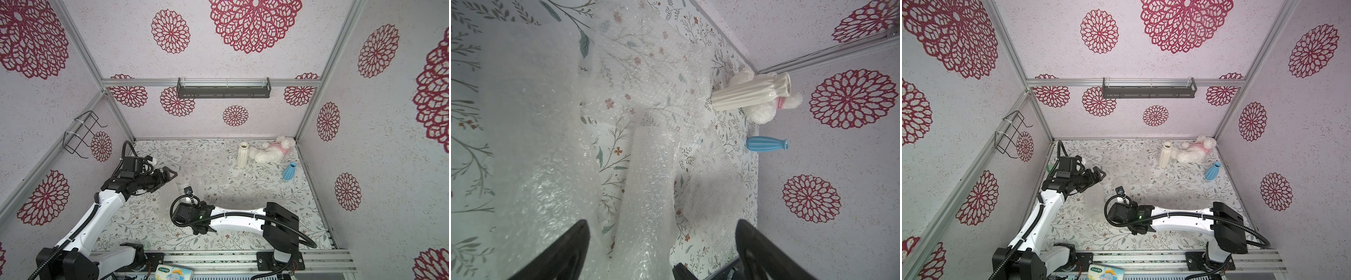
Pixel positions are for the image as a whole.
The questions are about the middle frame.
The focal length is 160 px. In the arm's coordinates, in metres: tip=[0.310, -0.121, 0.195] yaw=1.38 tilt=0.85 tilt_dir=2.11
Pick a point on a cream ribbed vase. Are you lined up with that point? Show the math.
Cream ribbed vase: pixel (750, 94)
Going straight down, the gripper lands at: (585, 180)
Error right in the picture: about 0.354 m
Error up in the picture: about 0.170 m
Picture right, in the arm's axes = (cos(yaw), sin(yaw)) = (cos(1.38), sin(1.38)) = (0.190, 0.982)
Picture up, in the arm's axes = (-sin(yaw), cos(yaw)) = (-0.982, 0.190)
Move = error right * picture right + error up * picture up = 0.354 * (0.190, 0.982) + 0.170 * (-0.982, 0.190) = (-0.100, 0.380) m
New position = tip + move = (0.310, -0.121) + (-0.100, 0.380) = (0.210, 0.259) m
Length of the move = sqrt((-0.100)^2 + 0.380^2) = 0.393 m
Lined up (within 0.02 m)? 0.393 >= 0.02, so no
